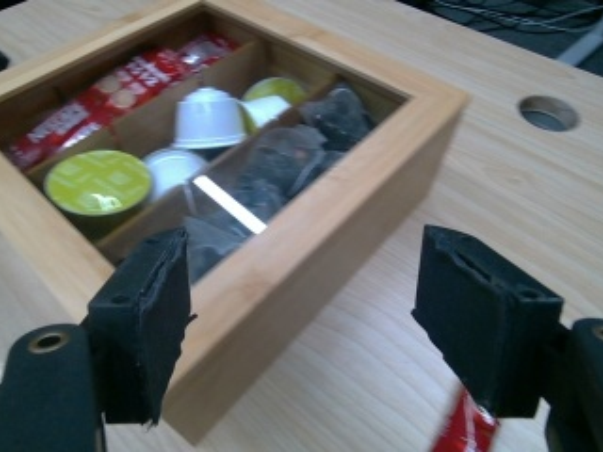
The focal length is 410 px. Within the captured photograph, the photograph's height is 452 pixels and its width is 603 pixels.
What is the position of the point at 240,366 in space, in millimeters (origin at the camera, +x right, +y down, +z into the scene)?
(-29, 66, 189)

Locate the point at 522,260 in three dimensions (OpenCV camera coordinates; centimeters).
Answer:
(14.4, 2.3, 27.9)

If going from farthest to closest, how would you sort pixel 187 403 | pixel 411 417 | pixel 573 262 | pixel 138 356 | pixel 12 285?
pixel 573 262 → pixel 12 285 → pixel 411 417 → pixel 187 403 → pixel 138 356

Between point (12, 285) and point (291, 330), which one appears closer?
point (291, 330)

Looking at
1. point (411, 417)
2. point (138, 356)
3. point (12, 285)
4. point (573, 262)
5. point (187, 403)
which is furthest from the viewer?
point (573, 262)

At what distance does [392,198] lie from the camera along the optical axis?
0.239 metres

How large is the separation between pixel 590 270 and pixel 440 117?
0.144 metres

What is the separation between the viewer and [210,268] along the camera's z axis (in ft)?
0.648

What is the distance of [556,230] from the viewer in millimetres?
294

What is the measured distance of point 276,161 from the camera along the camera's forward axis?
22.9 centimetres

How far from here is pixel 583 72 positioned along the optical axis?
0.409 meters

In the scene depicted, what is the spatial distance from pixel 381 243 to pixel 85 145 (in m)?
0.194

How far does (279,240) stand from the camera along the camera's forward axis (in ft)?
0.588

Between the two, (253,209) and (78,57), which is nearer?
(253,209)

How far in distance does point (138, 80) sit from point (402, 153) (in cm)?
18.8

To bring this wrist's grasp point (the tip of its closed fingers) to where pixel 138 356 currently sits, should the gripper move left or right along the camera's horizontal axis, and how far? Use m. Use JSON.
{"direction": "left", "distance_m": 0.027}

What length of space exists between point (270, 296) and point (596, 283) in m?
0.223

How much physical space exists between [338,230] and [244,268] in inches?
1.89

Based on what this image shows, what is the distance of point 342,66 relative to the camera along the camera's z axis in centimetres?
27.4

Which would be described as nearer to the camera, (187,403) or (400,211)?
(187,403)

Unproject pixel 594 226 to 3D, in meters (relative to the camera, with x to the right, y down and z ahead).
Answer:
(0.202, 0.001, 0.298)

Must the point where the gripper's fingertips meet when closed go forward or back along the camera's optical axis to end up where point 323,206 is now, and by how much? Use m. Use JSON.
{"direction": "forward", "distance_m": 0.079}

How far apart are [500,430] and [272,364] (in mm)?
122

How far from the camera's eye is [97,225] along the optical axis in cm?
20.4

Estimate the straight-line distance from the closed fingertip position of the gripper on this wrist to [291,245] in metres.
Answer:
0.066

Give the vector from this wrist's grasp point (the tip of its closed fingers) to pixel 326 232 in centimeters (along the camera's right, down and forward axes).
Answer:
(1.1, -0.4, 7.2)

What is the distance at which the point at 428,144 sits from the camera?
235mm
